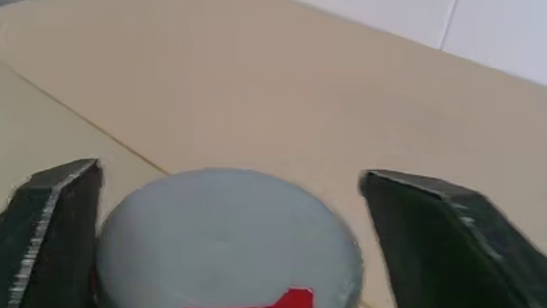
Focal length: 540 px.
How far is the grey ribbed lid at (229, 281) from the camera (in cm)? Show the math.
Real size ~ 4.2 cm
Endpoints: (98, 281), (361, 281)
Apparent size = 361 - 98 = 263 px
Distance = focal length * real size / apparent size = 540 * 4.2 / 263 = 8.6 cm
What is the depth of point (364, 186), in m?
0.107
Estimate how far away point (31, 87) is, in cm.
47.3
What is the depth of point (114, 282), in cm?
8.1
